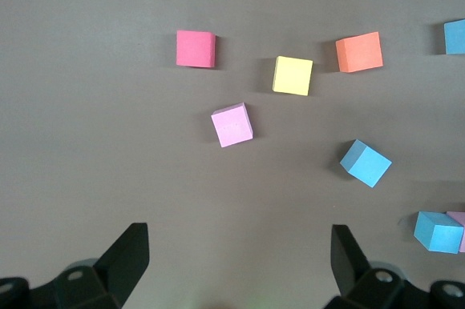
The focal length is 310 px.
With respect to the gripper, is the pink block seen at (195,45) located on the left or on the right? Left.
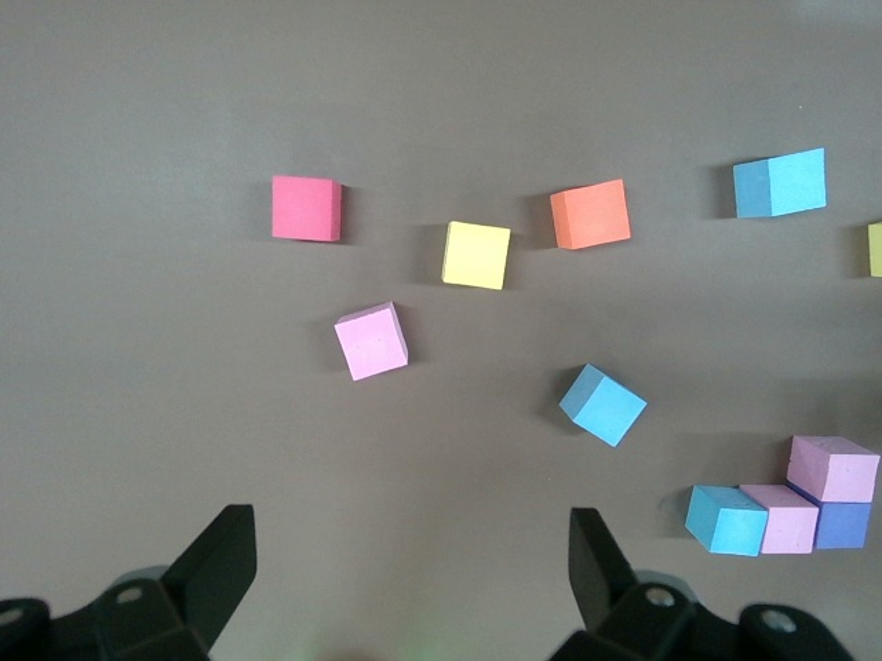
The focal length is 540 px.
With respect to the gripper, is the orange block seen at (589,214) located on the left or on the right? Right.
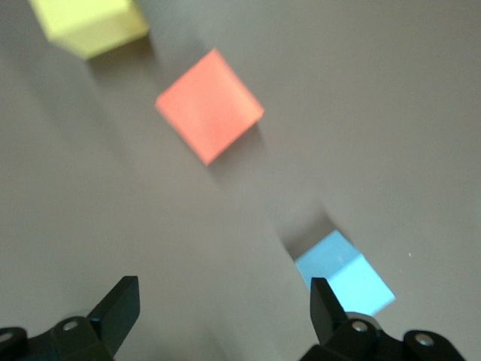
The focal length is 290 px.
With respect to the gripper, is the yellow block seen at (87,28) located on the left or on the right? Left.
